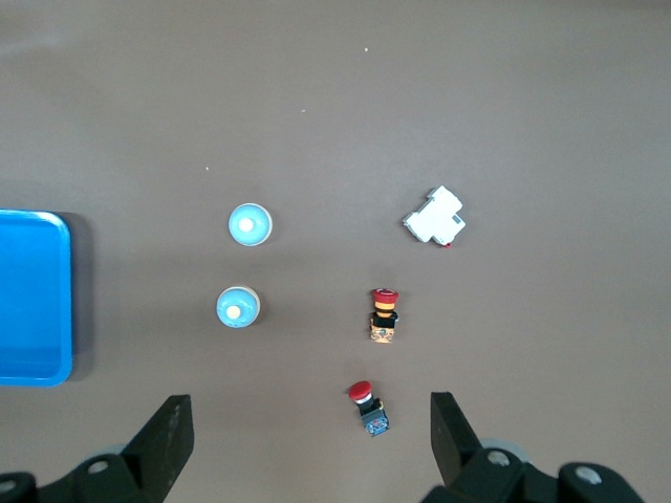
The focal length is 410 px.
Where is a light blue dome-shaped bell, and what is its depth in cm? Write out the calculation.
Position in the image: (250, 222)
Edge pixels: (229, 224), (272, 224)
Apparent size = 272 - 229 = 43 px
True size ~ 6.0 cm
Distance = focal length * true size / apparent size = 410 * 6.0 / 43 = 57.2 cm
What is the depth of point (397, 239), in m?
0.62
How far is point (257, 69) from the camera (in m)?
0.59
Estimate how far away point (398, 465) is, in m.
0.66
